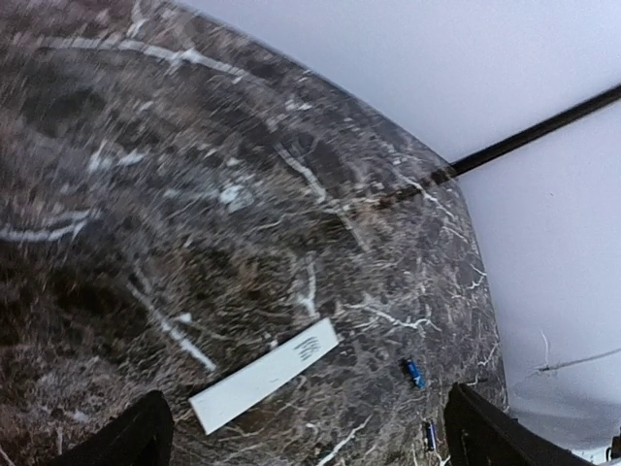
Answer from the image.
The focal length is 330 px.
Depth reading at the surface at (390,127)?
59.5 centimeters, roughly.
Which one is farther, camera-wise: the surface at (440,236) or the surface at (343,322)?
That's the surface at (440,236).
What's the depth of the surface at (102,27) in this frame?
Close to 23.1 centimeters.
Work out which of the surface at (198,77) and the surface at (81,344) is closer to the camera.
The surface at (81,344) is closest.
